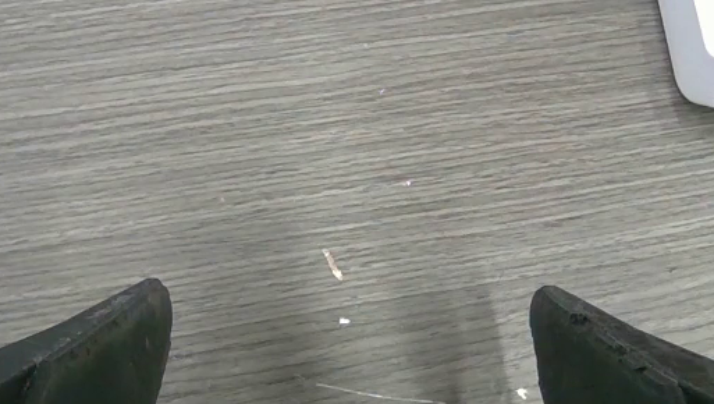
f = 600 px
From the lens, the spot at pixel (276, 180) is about 193 mm away.
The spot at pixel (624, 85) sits 213 mm from the camera.
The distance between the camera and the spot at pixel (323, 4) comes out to 220 mm.
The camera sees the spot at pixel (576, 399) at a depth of 117 mm.
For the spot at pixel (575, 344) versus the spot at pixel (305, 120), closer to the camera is the spot at pixel (575, 344).
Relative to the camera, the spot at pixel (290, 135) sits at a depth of 199 mm.
